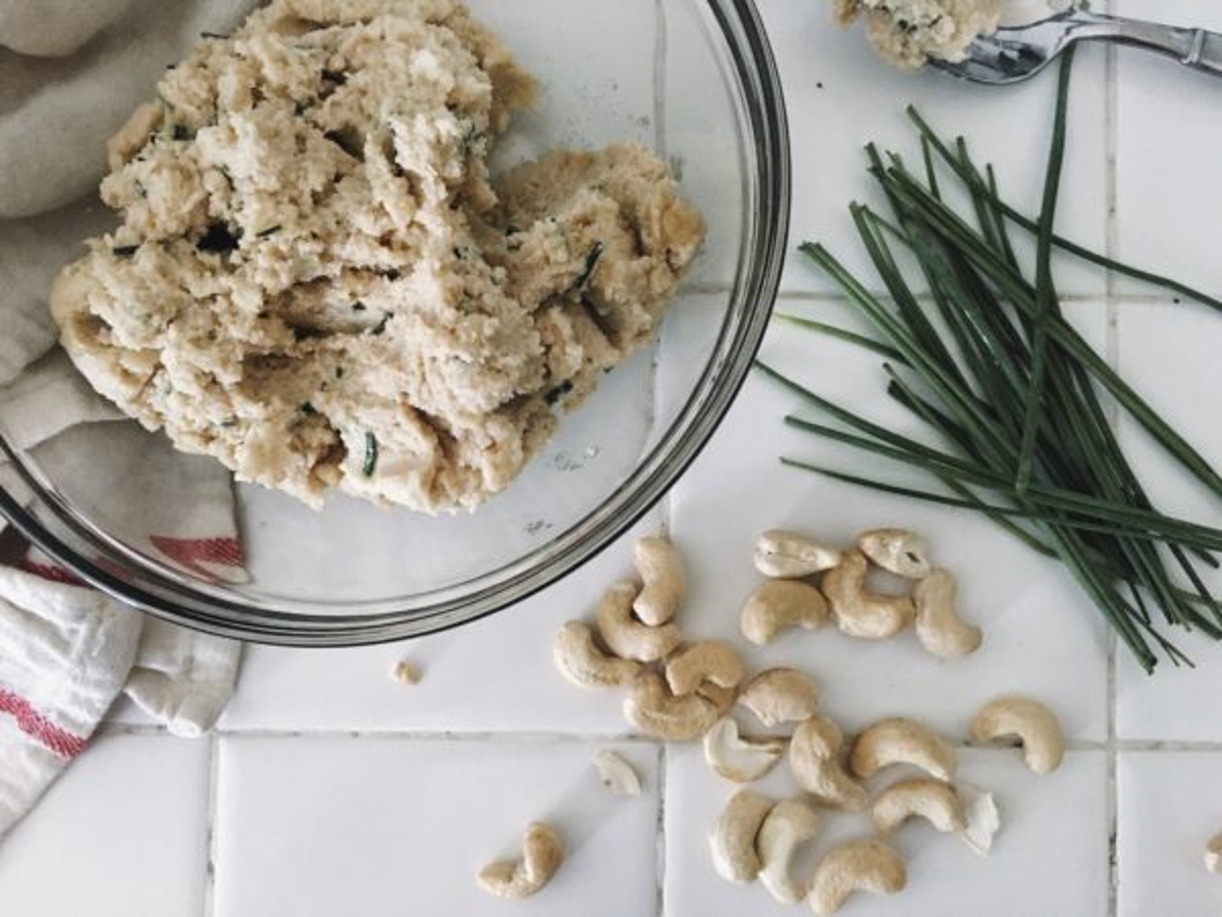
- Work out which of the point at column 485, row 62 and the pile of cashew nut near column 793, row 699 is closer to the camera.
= point at column 485, row 62
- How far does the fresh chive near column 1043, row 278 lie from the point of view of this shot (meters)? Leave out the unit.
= 0.495
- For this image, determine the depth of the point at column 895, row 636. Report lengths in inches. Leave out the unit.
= 20.3
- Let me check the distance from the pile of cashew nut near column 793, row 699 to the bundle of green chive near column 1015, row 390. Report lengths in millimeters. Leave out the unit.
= 91
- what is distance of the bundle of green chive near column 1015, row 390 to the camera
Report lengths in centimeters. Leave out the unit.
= 50.3
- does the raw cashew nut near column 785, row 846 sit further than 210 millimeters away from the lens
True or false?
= true
